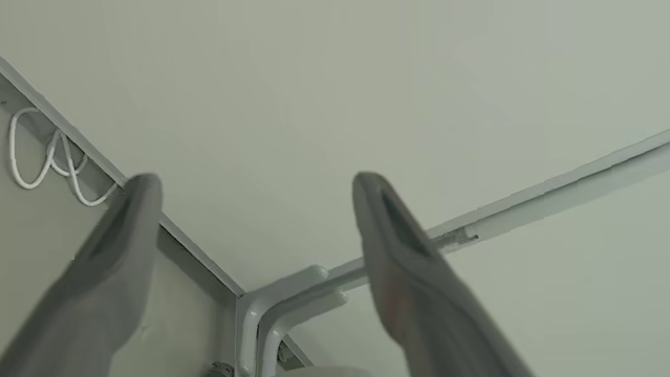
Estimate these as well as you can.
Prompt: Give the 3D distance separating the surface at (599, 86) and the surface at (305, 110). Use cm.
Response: 41.8

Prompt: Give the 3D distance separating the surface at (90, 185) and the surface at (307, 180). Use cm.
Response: 36.4

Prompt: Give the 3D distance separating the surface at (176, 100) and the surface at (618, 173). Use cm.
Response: 69.9

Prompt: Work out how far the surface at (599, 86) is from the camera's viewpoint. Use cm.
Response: 76.1

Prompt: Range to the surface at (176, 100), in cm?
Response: 71.3

